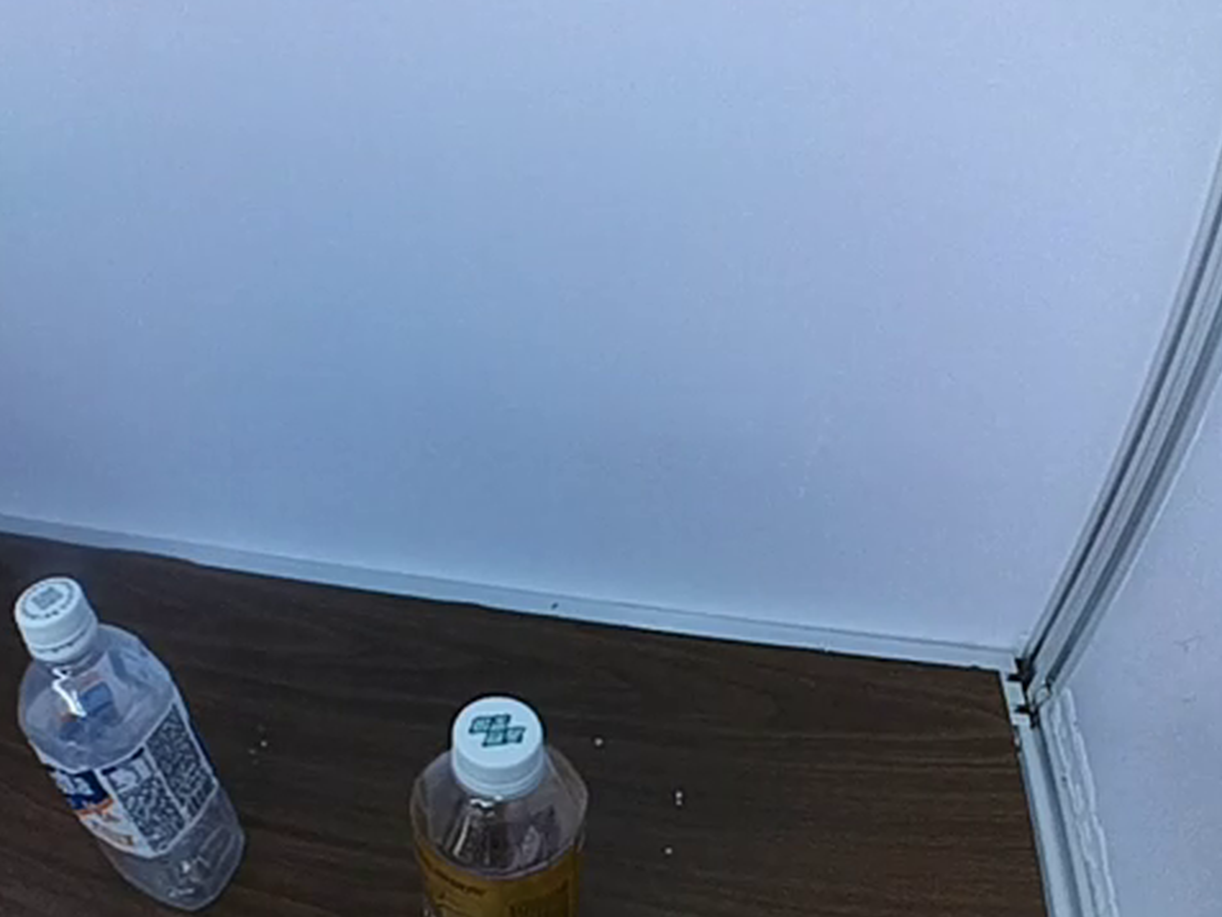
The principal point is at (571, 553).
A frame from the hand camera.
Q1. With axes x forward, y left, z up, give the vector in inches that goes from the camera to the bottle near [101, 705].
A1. (12.2, 7.4, -2.4)

